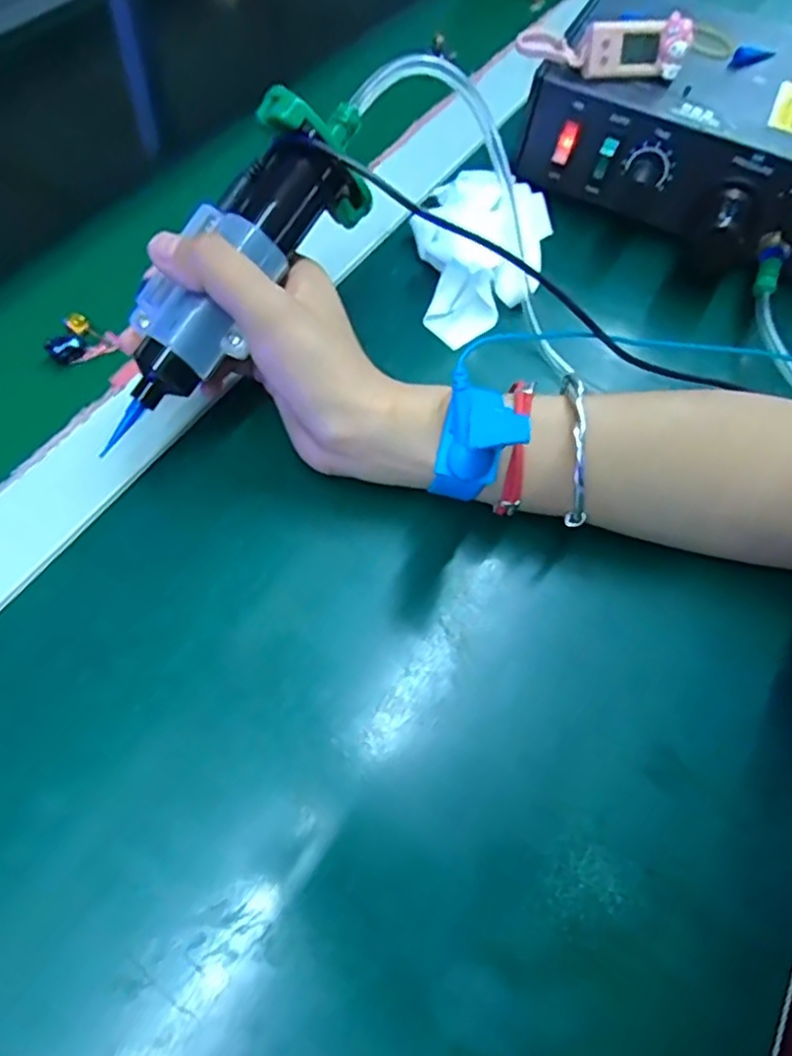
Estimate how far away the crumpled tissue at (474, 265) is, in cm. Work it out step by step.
Edge pixels: (460, 171), (459, 348)
Real size ≈ 9.5 cm
Apparent size = sqrt((460 - 459)^2 + (348 - 171)^2) = 177 px
Focal length ≈ 640 px
Distance = focal length * real size / apparent size = 640 * 9.5 / 177 = 34.4 cm
